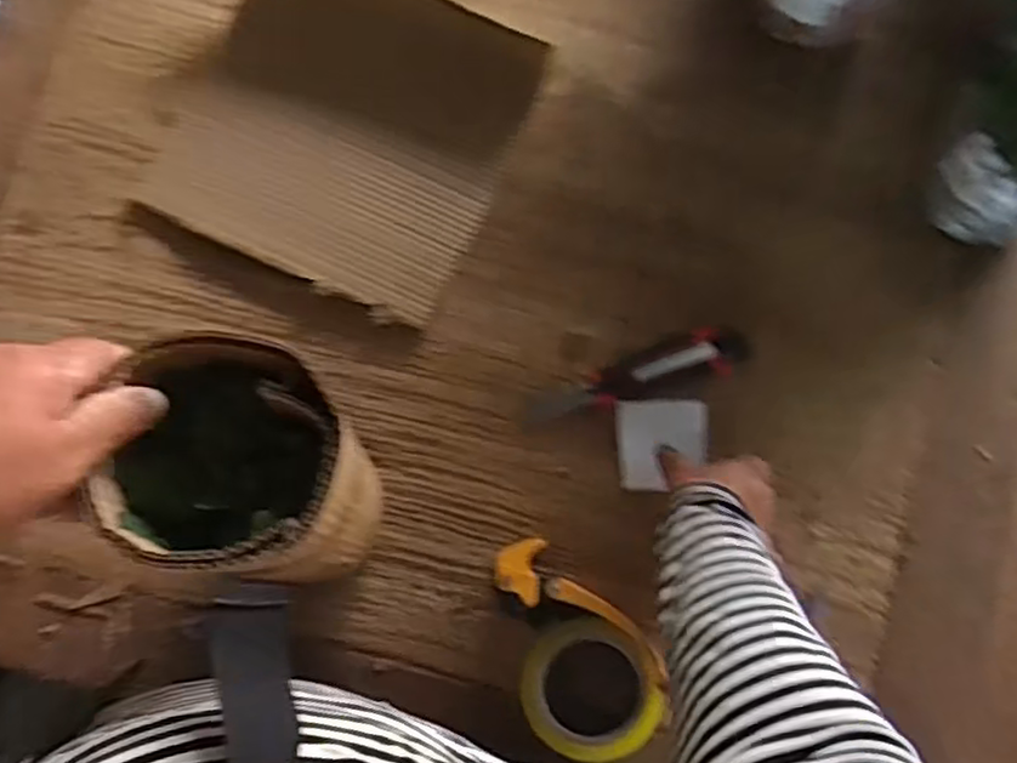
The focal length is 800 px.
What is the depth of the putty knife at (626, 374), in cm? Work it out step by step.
Edges: (531, 419), (745, 336)
Real span across the view ≈ 19.6 cm
Span in pixels = sqrt((745 - 531)^2 + (419 - 336)^2) = 230 px
Distance from the camera = focal length * real span / span in pixels = 800 * 19.6 / 230 = 68.2 cm
